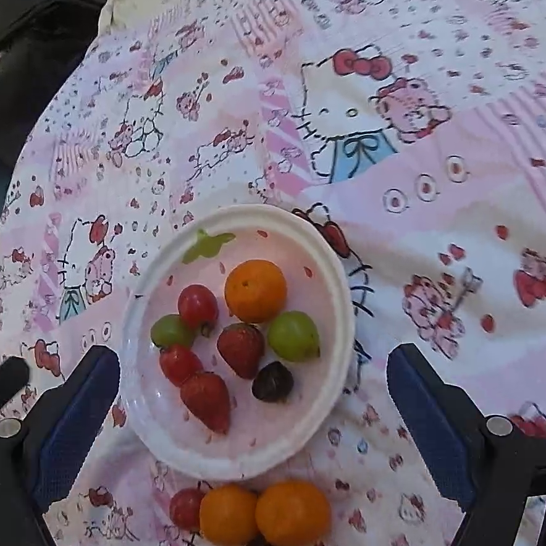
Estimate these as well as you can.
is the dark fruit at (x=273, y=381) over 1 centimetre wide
Yes.

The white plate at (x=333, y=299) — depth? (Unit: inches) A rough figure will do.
The camera is separated from the white plate at (x=333, y=299) by 9 inches.

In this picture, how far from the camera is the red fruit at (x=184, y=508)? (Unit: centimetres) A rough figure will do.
The depth of the red fruit at (x=184, y=508) is 21 centimetres.

